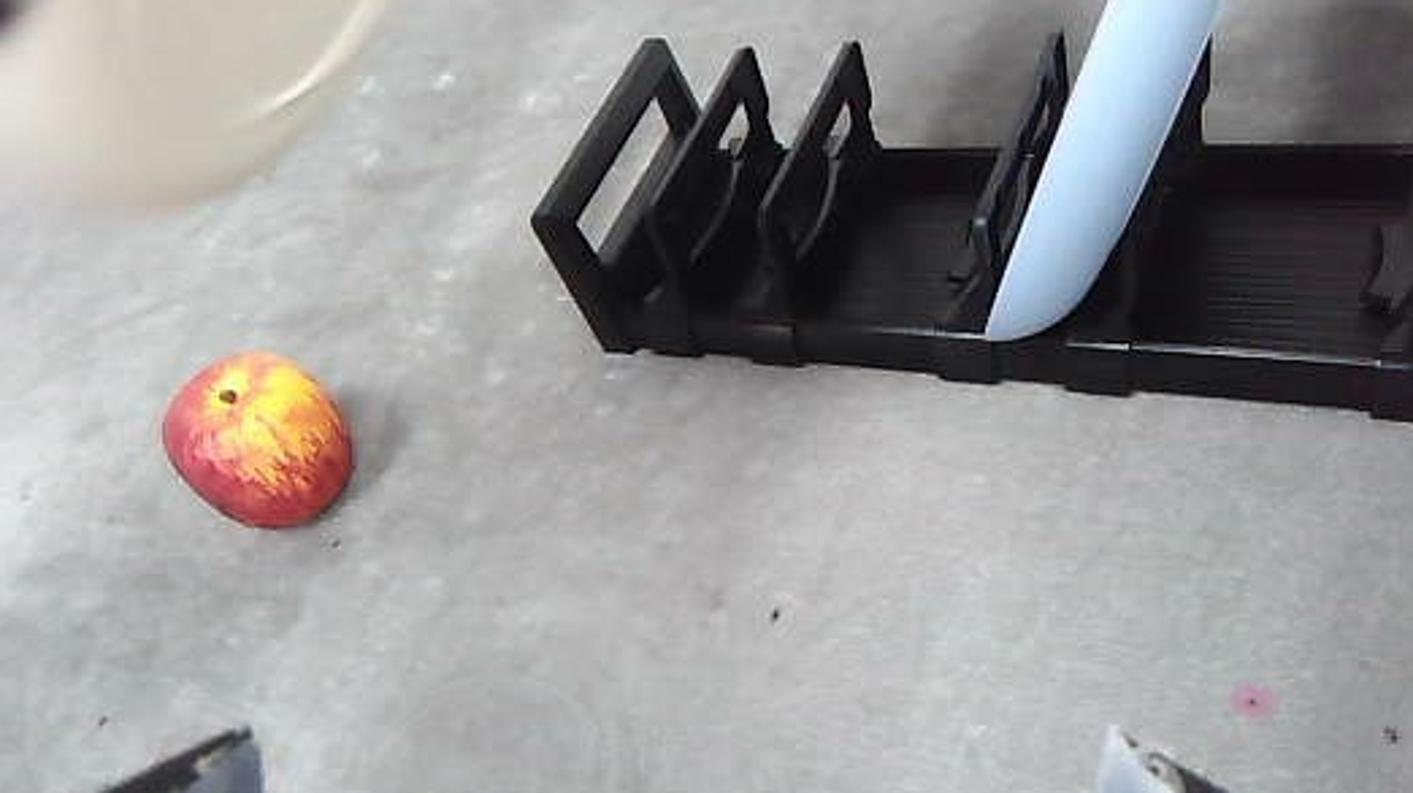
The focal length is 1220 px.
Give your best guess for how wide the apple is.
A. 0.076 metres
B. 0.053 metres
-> A. 0.076 metres
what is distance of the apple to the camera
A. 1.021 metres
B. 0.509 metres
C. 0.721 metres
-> B. 0.509 metres
